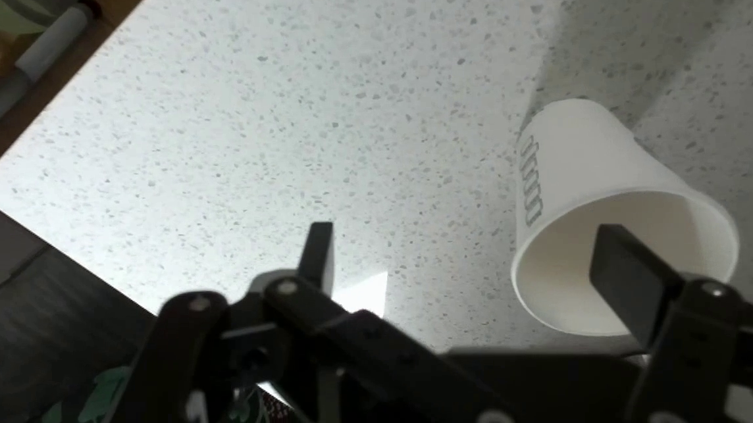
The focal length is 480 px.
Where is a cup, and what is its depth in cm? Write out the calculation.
Position in the image: (594, 181)
Edge pixels: (533, 314), (660, 163)
Apparent size = sqrt((660 - 533)^2 + (314 - 163)^2) = 197 px
Actual size: about 7.6 cm
Depth = focal length * actual size / apparent size = 480 * 7.6 / 197 = 18.5 cm
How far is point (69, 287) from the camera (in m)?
1.059
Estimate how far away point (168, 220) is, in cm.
32.2
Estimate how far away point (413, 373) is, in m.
0.081
